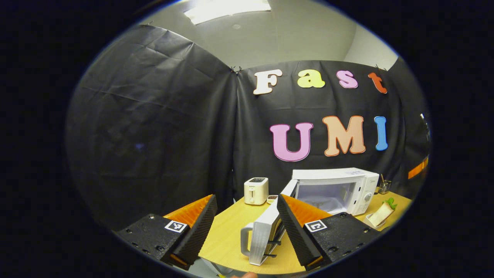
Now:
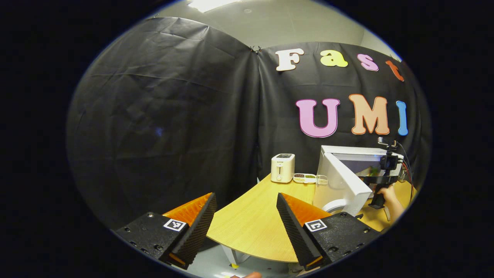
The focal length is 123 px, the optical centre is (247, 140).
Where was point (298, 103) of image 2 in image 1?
[271, 128]
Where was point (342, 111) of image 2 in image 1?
[315, 134]
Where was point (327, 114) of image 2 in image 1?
[300, 138]
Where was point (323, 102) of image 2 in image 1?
[296, 126]
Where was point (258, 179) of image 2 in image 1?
[234, 200]
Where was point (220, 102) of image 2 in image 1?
[194, 128]
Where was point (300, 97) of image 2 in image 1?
[275, 122]
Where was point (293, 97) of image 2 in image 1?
[267, 122]
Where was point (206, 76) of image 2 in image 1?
[182, 101]
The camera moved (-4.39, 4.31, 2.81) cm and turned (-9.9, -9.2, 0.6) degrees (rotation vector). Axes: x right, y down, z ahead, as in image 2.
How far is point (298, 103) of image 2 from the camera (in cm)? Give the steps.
Match in image 1: (271, 128)
Lens distortion: too large to triangulate
Depth ≈ 78.4 cm
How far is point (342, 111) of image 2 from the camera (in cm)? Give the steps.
Match in image 1: (315, 134)
Lens distortion: too large to triangulate
Depth ≈ 59.4 cm
